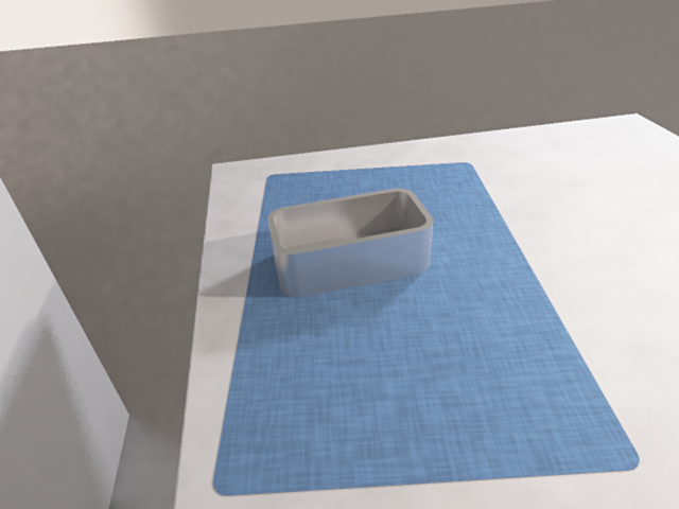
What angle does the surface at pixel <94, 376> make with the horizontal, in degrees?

90

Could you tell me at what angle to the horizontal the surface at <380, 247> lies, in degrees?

90

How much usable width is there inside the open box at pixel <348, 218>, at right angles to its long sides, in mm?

80

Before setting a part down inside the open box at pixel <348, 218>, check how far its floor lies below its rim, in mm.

52

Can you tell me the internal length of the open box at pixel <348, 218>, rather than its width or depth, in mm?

161

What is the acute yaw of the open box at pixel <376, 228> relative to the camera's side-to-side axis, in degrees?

14

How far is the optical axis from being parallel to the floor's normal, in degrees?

53

